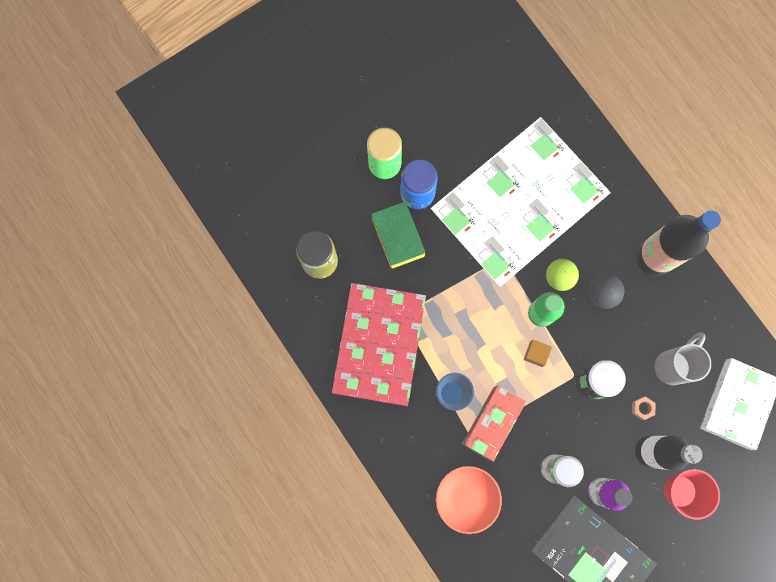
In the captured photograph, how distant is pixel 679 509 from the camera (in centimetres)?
154.8

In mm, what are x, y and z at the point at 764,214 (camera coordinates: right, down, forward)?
(1064, -216, 2396)

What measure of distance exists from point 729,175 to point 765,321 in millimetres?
427

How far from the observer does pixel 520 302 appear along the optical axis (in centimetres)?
166.5

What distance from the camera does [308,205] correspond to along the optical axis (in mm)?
1701

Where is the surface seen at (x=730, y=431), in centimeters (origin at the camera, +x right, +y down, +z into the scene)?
(64.3, 26.3, 159.1)

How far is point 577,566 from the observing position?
1570 mm

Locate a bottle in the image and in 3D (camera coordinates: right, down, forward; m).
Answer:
(546, 309), at (0.290, 0.035, 1.552)

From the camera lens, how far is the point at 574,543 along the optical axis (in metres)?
1.577

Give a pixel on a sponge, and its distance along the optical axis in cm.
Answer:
(398, 234), 165.3 cm

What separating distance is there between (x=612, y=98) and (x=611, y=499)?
1.377 meters

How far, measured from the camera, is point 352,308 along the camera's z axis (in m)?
1.629

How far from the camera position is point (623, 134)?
7.995ft

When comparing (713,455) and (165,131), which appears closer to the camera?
(713,455)

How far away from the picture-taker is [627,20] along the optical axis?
2.496 meters

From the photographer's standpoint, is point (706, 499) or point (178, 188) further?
point (178, 188)

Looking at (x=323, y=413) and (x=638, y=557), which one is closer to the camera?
(x=638, y=557)

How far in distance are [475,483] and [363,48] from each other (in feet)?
2.982

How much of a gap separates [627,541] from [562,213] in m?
0.640
